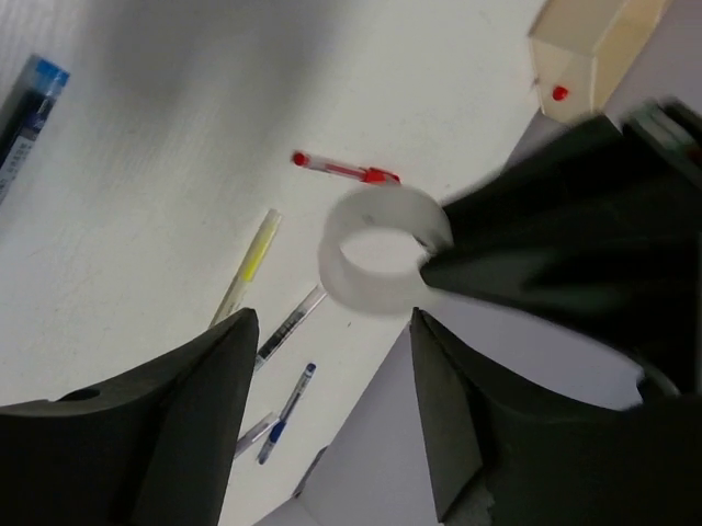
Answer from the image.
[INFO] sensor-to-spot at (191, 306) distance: 282mm
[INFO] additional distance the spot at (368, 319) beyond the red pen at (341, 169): 234mm
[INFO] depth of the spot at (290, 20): 221mm
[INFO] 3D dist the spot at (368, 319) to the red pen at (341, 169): 275mm
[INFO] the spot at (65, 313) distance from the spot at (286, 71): 172mm
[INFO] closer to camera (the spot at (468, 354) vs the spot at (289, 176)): the spot at (468, 354)
